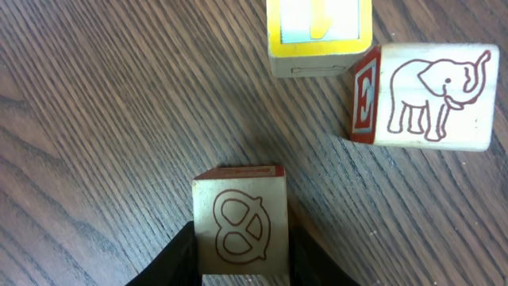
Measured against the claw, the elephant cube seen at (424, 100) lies right.
